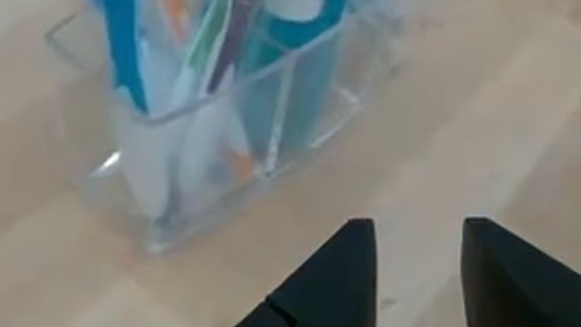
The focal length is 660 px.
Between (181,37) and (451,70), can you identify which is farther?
(451,70)

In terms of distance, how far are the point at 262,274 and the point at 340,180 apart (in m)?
0.058

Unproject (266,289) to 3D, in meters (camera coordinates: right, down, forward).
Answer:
(-0.008, 0.048, 0.261)

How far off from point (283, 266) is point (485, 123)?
13.5 cm

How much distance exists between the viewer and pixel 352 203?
0.291 meters

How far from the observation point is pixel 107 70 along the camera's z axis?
21.3 cm

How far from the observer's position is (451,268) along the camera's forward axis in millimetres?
276

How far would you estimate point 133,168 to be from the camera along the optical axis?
236mm

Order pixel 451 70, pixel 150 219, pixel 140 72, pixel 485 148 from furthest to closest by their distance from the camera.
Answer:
1. pixel 451 70
2. pixel 485 148
3. pixel 150 219
4. pixel 140 72

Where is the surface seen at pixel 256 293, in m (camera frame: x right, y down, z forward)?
(-0.012, 0.049, 0.260)

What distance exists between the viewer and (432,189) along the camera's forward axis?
0.301 metres

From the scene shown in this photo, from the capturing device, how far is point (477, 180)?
1.008 ft

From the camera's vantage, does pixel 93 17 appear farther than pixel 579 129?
No

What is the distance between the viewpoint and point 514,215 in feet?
0.975

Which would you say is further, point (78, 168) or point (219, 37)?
point (78, 168)

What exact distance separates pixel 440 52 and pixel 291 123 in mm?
126

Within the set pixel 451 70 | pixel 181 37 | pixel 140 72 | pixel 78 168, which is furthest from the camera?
pixel 451 70

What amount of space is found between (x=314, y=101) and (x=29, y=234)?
12.2 cm

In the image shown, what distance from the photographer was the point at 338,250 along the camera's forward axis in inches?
3.64

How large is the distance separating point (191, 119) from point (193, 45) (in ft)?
0.085

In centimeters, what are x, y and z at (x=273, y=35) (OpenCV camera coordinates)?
(-0.6, -4.7, 24.1)

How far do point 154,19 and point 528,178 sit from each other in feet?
0.635

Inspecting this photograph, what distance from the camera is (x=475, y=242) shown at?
0.312 feet
